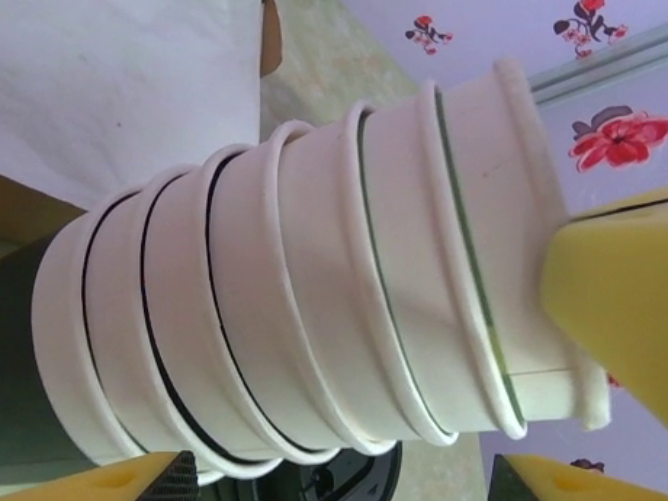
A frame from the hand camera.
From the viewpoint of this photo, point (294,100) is 490 millimeters away.
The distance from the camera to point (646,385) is 78 millimeters.
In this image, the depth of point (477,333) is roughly 102 millimeters.
